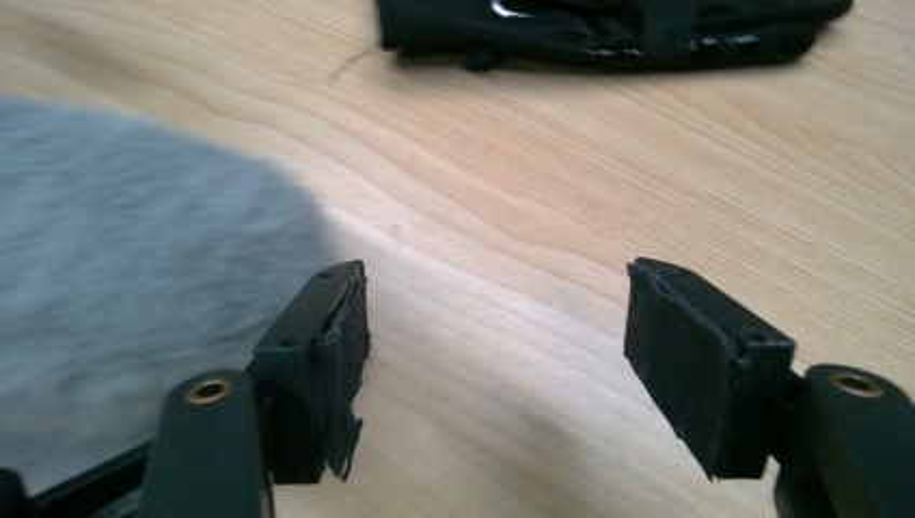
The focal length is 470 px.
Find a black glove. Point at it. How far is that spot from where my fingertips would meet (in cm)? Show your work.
Where the fingertips would meet: at (493, 286), depth ≈ 11.2 cm
Black glove: at (601, 33), depth ≈ 21.0 cm
Ahead = object depth - fingertip depth = 21.0 - 11.2 = 9.8 cm
Right of the fingertips ≈ 5.6 cm
Down from the fingertips ≈ -10.8 cm
Total distance = √(ahead² + right² + down²) = √(9.8² + 5.6² + (-10.8)²) = 15.6 cm
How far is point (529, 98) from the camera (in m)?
0.20
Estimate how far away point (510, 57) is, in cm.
21.3
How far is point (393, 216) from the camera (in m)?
0.17
